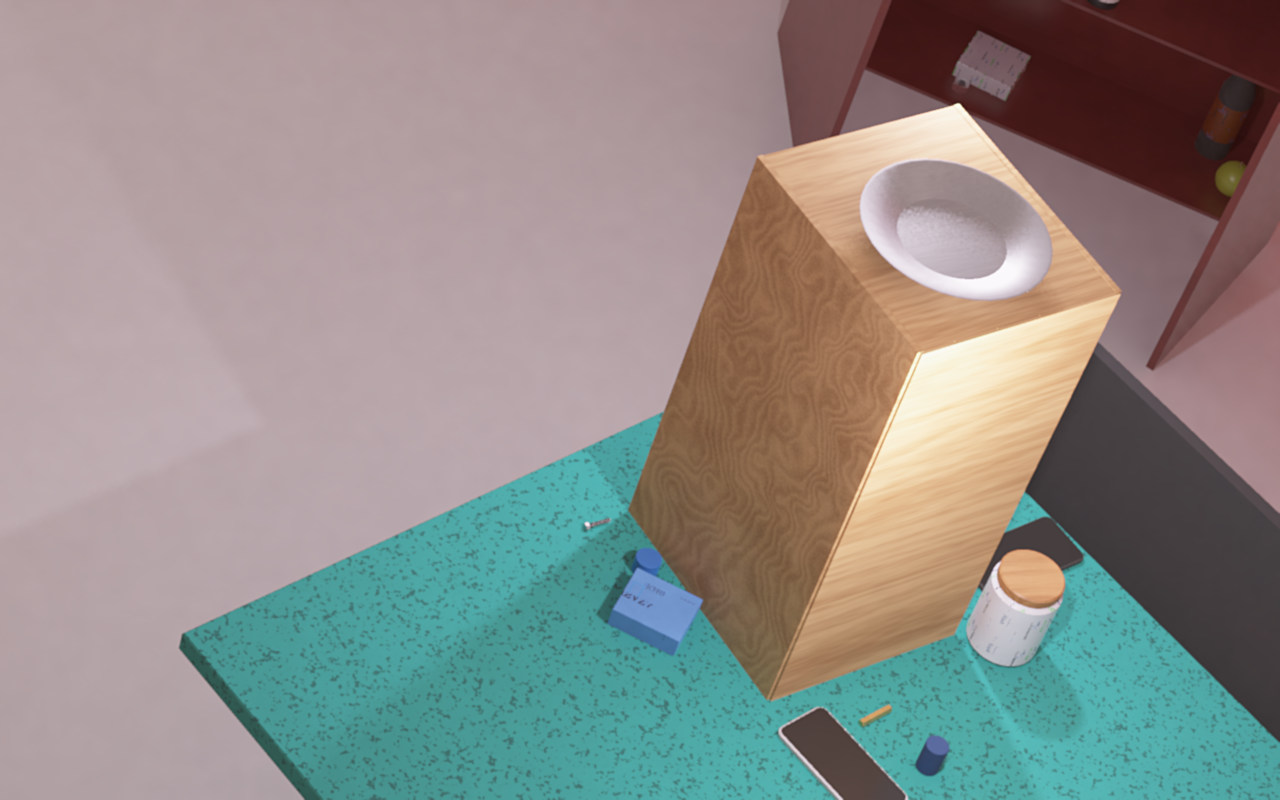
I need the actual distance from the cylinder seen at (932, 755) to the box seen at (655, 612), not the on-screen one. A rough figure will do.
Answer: Approximately 1 ft
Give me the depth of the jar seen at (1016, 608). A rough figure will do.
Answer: Approximately 13 ft
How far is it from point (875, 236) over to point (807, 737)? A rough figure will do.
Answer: Approximately 2 ft
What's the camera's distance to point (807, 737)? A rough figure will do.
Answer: Approximately 13 ft
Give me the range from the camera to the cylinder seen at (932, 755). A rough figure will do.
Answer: Approximately 13 ft
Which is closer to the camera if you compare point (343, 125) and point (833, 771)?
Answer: Point (833, 771)
